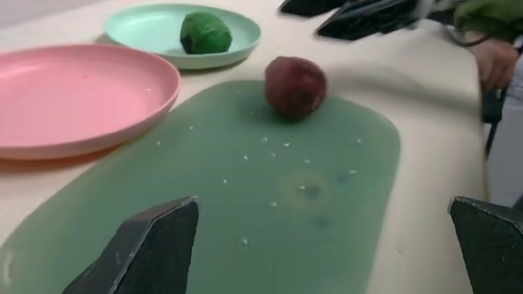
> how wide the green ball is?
About 0.055 m
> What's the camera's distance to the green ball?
About 0.395 m
